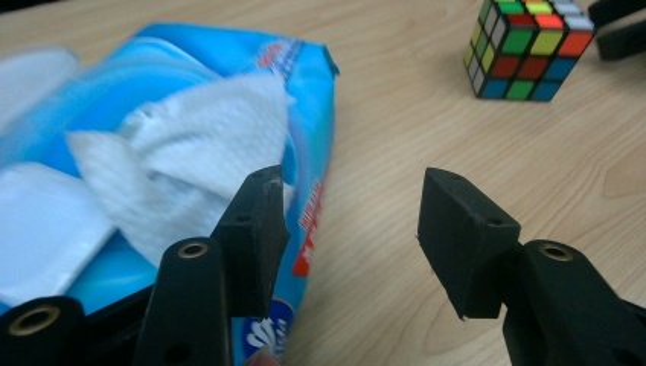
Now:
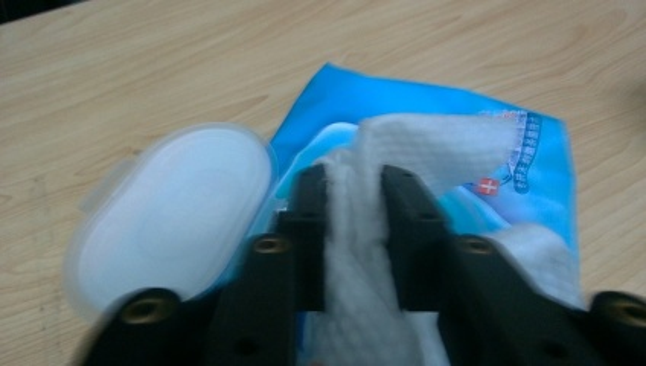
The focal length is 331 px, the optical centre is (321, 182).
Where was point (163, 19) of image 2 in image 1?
[65, 31]
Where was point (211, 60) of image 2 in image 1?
[102, 58]
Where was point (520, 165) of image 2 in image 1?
[285, 74]
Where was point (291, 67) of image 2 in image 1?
hidden
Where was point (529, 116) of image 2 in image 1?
[296, 43]
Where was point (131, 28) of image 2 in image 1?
[33, 38]
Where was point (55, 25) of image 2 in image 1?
out of view
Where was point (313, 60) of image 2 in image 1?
hidden
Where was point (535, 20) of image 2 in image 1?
[379, 18]
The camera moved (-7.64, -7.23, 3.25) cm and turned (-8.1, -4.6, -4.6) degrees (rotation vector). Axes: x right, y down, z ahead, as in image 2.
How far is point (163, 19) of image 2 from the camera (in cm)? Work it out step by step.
Match in image 1: (65, 31)
Lens distortion: small
Corrected for the turn = (65, 31) rotated by (8.1, 4.6, 4.6) degrees = (101, -39)
Disparity in x = 101 - 163 = -62 px
Pixels from centre = 101 - 321 = -220 px
Depth = (focal length · move right - pixels from centre · move ahead) / disparity = (331 · (-7.64) - (-220) · 3.25) / (-62) = (-2528.84 - (-715)) / (-62) = -1813.84 / (-62) = 29.3 cm
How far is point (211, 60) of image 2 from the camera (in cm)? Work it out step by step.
Match in image 1: (102, 58)
Lens distortion: small
Corrected for the turn = (102, 58) rotated by (8.1, 4.6, 4.6) degrees = (138, -8)
Disparity in x = 138 - 211 = -73 px
Pixels from centre = 138 - 321 = -183 px
Depth = (focal length · move right - pixels from centre · move ahead) / disparity = (331 · (-7.64) - (-183) · 3.25) / (-73) = (-2528.84 - (-594.75)) / (-73) = -1934.09 / (-73) = 26.5 cm
